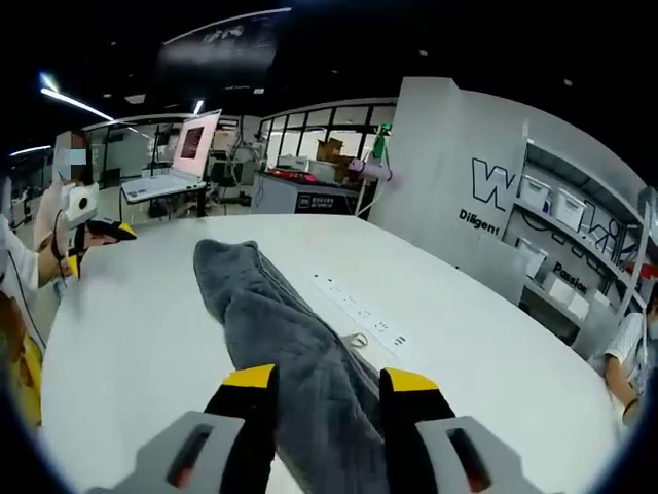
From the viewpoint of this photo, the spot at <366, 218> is 289.2 cm away.
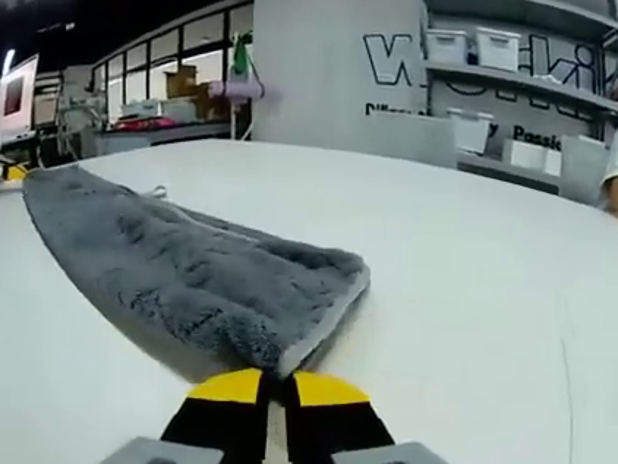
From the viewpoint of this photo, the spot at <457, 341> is 17.9 cm away.
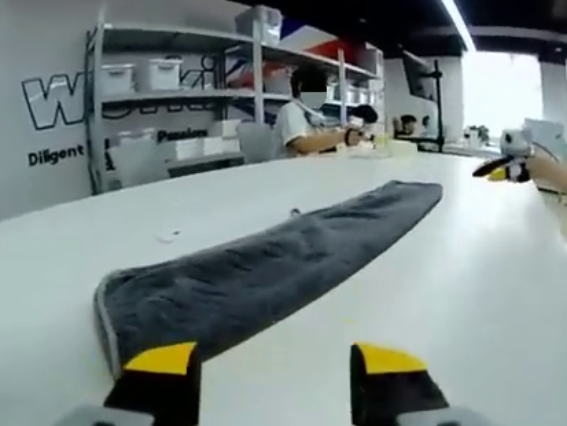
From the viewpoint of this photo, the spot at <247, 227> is 48.5 cm away.
